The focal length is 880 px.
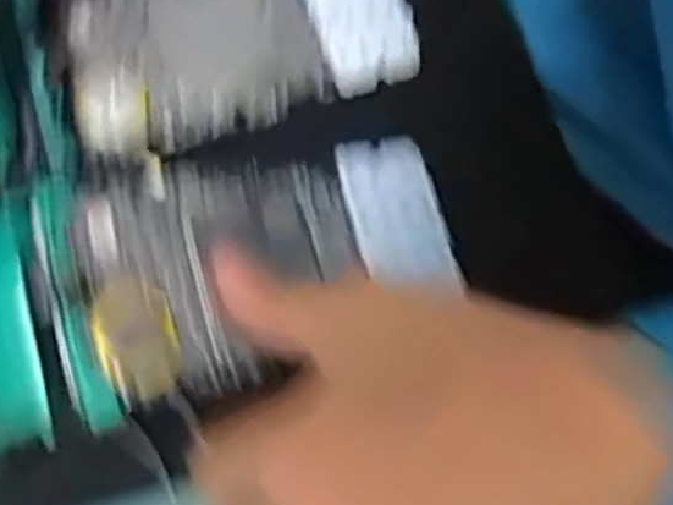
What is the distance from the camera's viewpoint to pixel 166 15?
33.0cm

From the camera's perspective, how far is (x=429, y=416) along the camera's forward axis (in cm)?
23.5

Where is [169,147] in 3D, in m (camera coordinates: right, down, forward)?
(-0.060, -0.038, 0.316)

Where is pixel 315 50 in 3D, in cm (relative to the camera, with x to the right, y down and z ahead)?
(-0.8, -7.5, 33.1)

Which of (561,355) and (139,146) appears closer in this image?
(561,355)

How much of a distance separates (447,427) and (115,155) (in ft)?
0.51

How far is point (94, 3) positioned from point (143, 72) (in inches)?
1.34

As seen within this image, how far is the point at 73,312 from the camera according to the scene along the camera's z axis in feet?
0.86

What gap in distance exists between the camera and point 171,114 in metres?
0.32

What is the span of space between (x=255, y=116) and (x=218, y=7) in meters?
0.05

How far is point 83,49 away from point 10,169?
0.06 metres

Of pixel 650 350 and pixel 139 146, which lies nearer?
pixel 650 350

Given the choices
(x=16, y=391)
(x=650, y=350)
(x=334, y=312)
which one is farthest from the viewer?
(x=16, y=391)

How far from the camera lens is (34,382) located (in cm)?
29.9

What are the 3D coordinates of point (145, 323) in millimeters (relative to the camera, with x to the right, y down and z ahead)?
(-58, 22, 268)

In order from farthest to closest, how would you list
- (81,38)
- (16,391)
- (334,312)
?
(81,38)
(16,391)
(334,312)

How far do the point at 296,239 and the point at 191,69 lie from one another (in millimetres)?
82

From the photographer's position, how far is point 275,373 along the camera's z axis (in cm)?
27.0

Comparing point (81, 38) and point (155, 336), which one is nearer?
point (155, 336)

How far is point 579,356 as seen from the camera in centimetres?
22.8

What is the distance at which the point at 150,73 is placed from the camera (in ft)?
1.06

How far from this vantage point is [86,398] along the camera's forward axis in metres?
0.26
